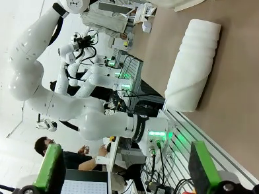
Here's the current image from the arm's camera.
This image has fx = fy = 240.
The white towel located at (193, 65) length, in m?
Roughly 0.213 meters.
In this picture, how far from the camera is the white towel located at (193, 65), in m?
0.509 meters.
Is the white towel located at (193, 65) small enough across to fit a 0.06 meters opening?
no
